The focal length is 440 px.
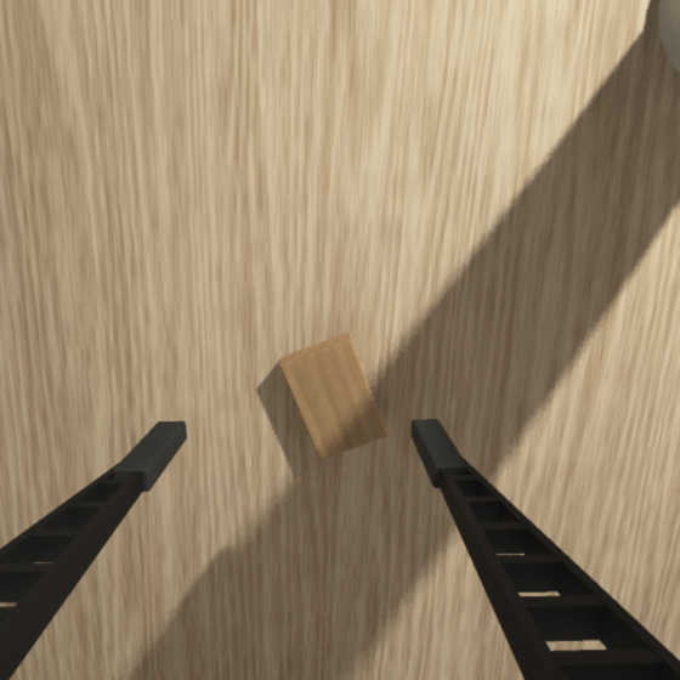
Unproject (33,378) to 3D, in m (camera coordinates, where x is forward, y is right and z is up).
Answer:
(0.285, -0.201, -0.025)

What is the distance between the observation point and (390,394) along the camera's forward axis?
0.295 meters

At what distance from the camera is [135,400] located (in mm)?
290

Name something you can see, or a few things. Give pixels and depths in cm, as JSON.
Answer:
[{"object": "block", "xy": [333, 396], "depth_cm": 26.8}]

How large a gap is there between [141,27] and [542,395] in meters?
0.332

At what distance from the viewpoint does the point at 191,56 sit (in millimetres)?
248

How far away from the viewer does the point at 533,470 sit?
31.0cm

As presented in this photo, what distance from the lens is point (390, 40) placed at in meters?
0.249

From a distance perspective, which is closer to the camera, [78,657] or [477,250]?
[477,250]

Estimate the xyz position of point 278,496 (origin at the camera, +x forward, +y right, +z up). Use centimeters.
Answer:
(30.9, -4.3, -11.0)

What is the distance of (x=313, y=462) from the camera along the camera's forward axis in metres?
0.304

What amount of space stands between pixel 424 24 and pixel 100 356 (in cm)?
28.1

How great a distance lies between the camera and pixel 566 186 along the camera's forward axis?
10.58 inches

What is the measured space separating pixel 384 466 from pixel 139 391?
0.571 feet

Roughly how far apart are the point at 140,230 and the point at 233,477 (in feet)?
0.573

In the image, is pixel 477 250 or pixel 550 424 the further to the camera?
pixel 550 424

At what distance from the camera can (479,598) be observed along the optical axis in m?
0.332

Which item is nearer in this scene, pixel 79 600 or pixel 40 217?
pixel 40 217
